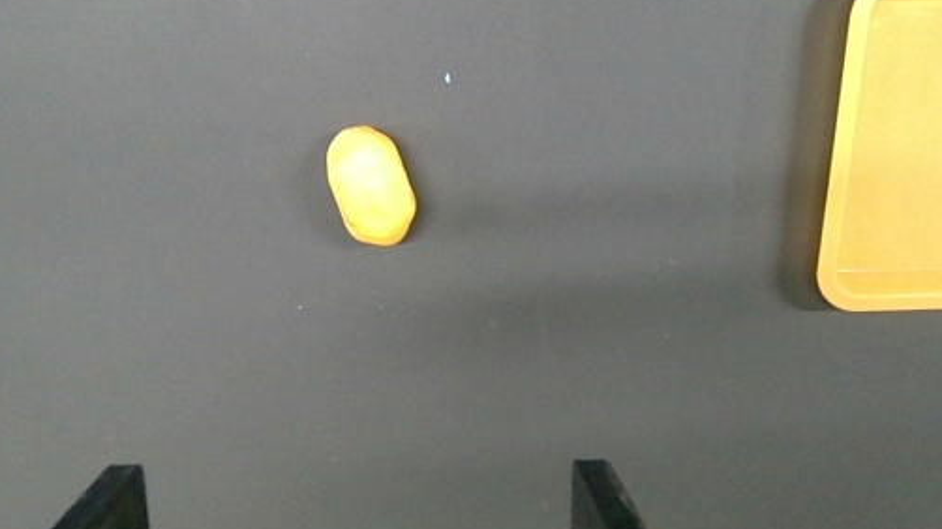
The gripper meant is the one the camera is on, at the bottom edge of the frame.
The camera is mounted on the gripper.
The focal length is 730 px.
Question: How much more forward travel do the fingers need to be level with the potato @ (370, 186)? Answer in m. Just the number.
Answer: 0.370

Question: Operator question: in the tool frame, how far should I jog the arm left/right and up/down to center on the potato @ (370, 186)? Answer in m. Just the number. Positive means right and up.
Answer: [-0.017, 0.065]

